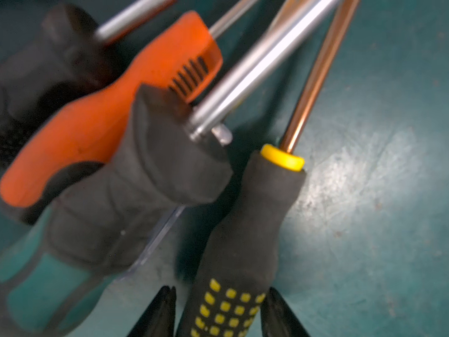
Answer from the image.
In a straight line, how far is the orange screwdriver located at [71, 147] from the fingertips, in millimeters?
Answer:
Approximately 82 millimeters
